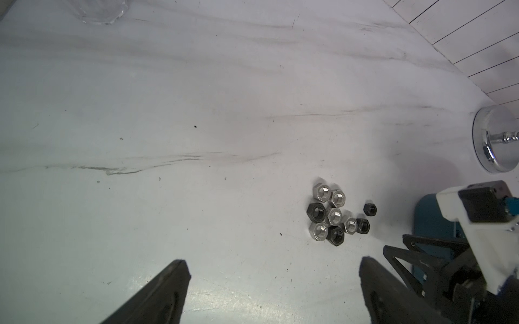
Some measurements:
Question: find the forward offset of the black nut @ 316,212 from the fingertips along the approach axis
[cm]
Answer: Something like 14.2 cm.

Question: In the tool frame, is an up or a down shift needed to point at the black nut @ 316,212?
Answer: Move the gripper down.

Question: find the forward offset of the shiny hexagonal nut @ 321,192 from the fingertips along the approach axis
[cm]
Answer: Something like 15.8 cm.

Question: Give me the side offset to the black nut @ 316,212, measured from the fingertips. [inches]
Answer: My estimate is 2.8 in right.

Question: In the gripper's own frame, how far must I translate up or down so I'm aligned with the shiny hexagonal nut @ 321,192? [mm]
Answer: You'd move 71 mm down.

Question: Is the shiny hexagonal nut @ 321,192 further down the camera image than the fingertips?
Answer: No.

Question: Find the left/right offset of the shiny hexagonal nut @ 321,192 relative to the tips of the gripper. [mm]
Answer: Something like 82 mm right.

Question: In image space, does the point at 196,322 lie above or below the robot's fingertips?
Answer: In the shot, the point at 196,322 is below the robot's fingertips.

